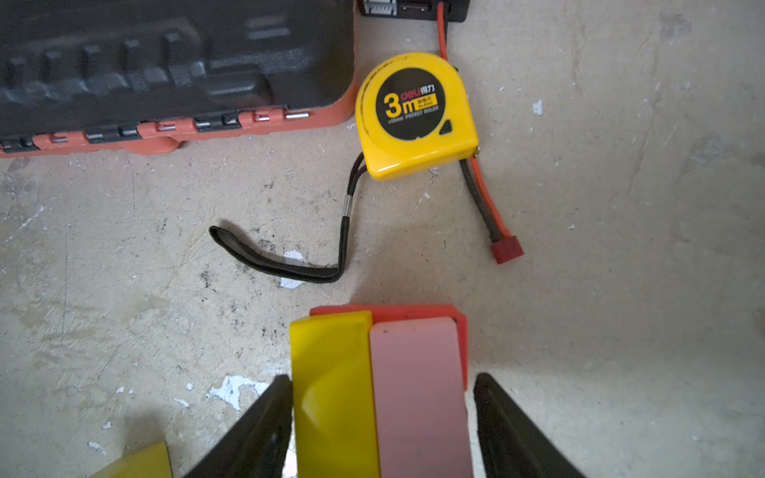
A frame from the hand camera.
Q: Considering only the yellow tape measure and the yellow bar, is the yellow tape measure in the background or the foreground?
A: the background
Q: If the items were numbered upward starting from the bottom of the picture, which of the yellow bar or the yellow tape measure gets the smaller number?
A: the yellow bar
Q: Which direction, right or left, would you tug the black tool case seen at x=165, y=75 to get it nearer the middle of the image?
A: right
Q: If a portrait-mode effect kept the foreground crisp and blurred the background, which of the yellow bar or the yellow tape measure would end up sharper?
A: the yellow bar
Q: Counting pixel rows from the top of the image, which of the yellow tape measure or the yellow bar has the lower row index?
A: the yellow tape measure
